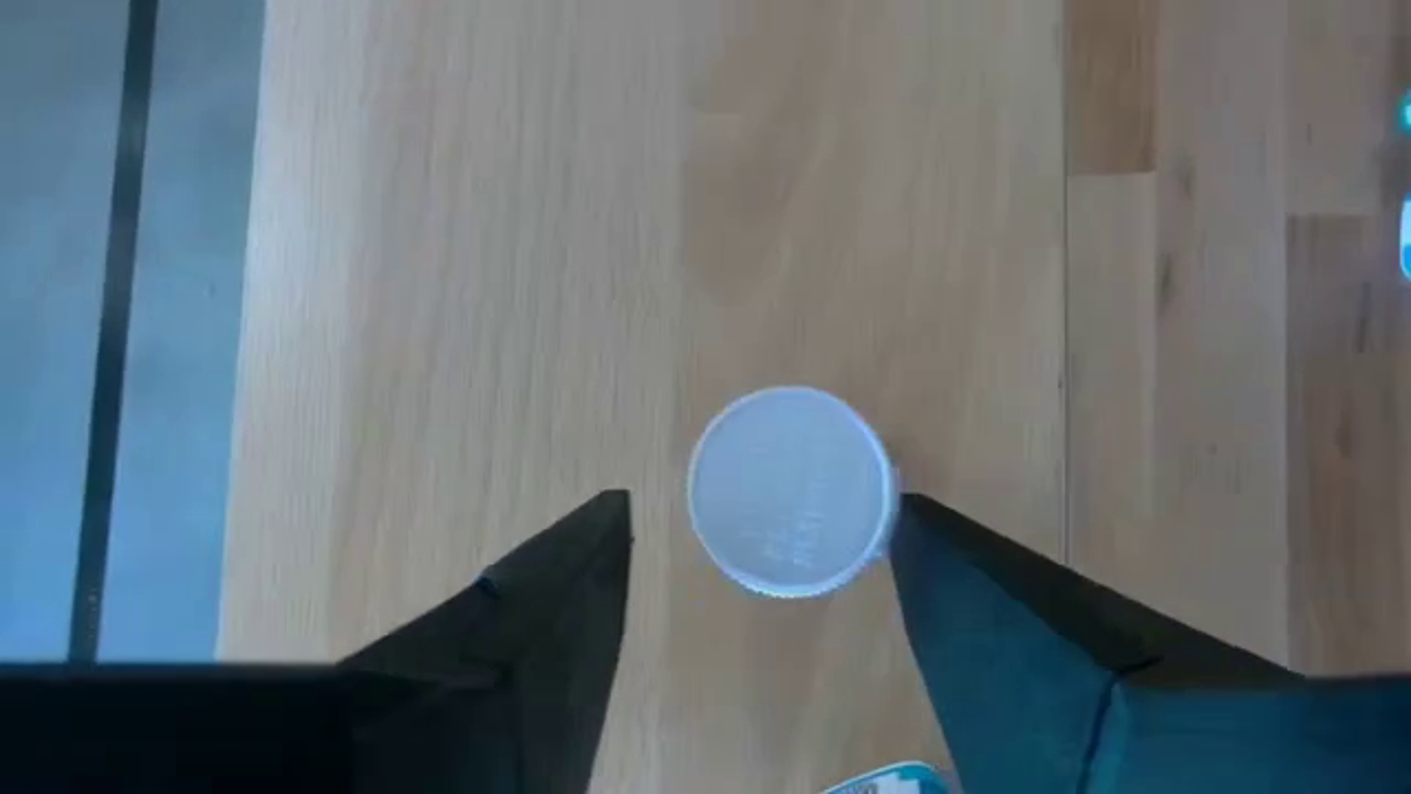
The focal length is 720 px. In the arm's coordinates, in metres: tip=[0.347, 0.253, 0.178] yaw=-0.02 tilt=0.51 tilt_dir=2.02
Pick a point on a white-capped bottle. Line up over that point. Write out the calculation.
White-capped bottle: pixel (792, 490)
Spot straight below the gripper: (776, 527)
Error right in the image ≈ 0.005 m
Error up in the image ≈ 0.006 m
Image right, in the arm's axes = (cos(yaw), sin(yaw)) = (cos(-0.02), sin(-0.02)) = (1.000, -0.020)
Image up, in the arm's axes = (-sin(yaw), cos(yaw)) = (0.020, 1.000)
Move = error right × image right + error up × image up = 0.005 × (1.000, -0.020) + 0.006 × (0.020, 1.000) = (0.005, 0.006) m
Goal = tip + move = (0.347, 0.253) + (0.005, 0.006) = (0.352, 0.259) m
Length of the move = √(0.005² + 0.006²) = 0.008 m
Lined up before moving (within 0.02 m)? 0.008 < 0.02, so yes
